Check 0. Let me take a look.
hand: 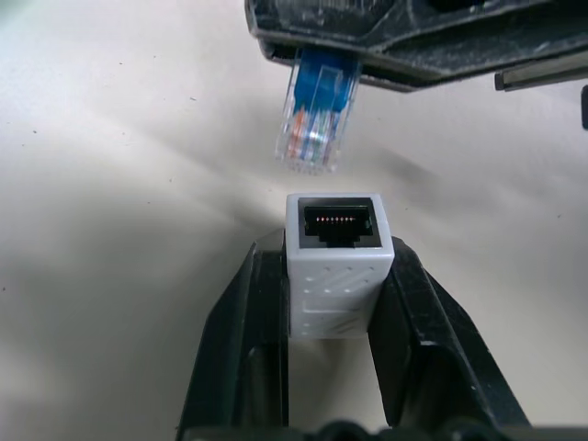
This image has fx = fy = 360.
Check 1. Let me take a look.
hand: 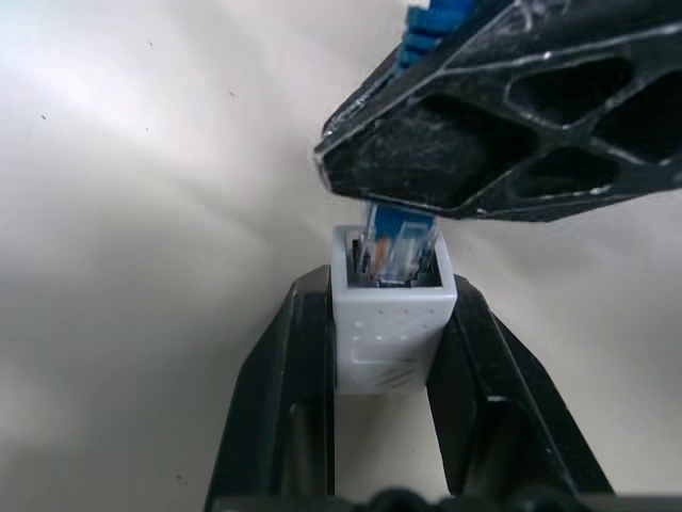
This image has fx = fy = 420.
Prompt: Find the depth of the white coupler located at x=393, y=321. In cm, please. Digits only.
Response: 7.3

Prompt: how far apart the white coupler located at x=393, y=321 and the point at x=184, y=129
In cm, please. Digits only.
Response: 7.8

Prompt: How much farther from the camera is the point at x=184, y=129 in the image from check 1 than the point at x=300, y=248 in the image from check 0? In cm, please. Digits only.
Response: 3.8

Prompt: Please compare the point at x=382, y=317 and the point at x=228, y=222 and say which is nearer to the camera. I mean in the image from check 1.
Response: point at x=382, y=317

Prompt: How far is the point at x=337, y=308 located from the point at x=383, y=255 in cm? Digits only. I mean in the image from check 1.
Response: 1.2

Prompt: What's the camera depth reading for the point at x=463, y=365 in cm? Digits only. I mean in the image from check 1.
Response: 6.6

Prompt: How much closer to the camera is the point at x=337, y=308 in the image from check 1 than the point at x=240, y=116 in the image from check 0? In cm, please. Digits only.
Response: 5.9

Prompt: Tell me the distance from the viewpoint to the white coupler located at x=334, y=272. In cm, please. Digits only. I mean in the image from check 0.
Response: 7.3

